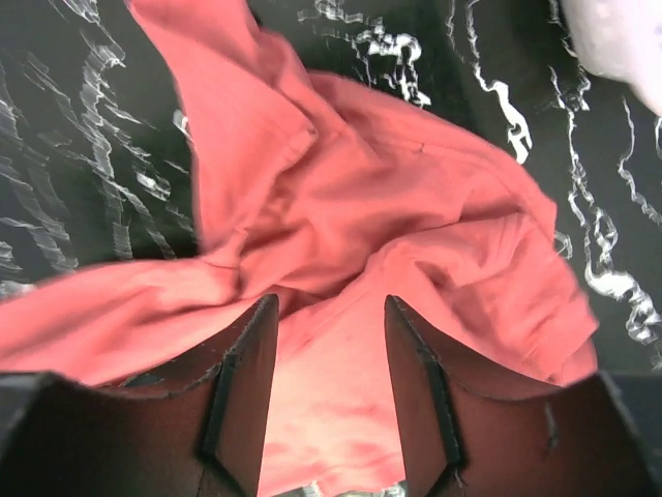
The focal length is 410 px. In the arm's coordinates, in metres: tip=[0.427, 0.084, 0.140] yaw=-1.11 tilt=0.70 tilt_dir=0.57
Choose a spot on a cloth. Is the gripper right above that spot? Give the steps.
Cloth: at (341, 197)
Where the gripper would land: (347, 254)
Gap right in the picture ≈ -0.003 m
Gap up in the picture ≈ 0.036 m
Picture right, in the arm's axes = (cos(yaw), sin(yaw)) = (cos(-1.11), sin(-1.11)) = (0.445, -0.896)
Picture up, in the arm's axes = (-sin(yaw), cos(yaw)) = (0.896, 0.445)
Move = gap right * picture right + gap up * picture up = -0.003 * (0.445, -0.896) + 0.036 * (0.896, 0.445) = (0.031, 0.019) m
Goal = tip + move = (0.427, 0.084) + (0.031, 0.019) = (0.458, 0.103) m
Length of the move = sqrt(0.031^2 + 0.019^2) = 0.036 m
Lined up (within 0.02 m)? 0.036 >= 0.02, so no
